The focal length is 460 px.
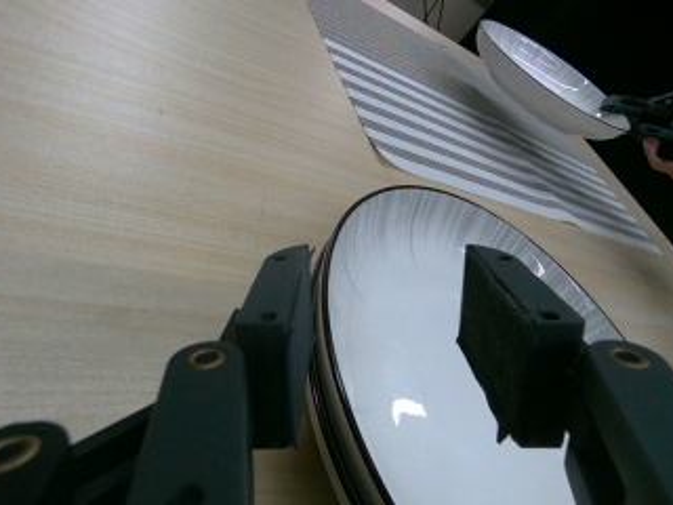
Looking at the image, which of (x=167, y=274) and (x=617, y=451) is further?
(x=167, y=274)

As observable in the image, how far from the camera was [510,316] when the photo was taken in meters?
0.08

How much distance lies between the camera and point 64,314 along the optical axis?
0.13 meters

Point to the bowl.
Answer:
(537, 72)

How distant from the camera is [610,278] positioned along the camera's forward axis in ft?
1.25

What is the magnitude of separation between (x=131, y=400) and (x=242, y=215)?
87mm

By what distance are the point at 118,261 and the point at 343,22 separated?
348mm

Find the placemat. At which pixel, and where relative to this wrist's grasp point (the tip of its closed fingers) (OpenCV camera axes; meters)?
(474, 116), offset (0.125, -0.144, 0.342)

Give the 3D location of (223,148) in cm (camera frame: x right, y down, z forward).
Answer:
(-5.1, -4.7, 21.0)

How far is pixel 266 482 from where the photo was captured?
0.13m

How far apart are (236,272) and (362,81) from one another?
0.23 m

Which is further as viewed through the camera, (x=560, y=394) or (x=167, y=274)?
(x=167, y=274)

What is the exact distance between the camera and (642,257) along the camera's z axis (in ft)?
1.56

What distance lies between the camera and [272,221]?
0.20 metres

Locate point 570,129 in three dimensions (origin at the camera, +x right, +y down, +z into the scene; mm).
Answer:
(223, -117, 424)

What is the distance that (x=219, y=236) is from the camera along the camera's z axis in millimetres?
176

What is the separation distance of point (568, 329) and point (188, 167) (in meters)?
0.16

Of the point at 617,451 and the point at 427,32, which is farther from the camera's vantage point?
the point at 427,32

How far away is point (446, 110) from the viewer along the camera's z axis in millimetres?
420
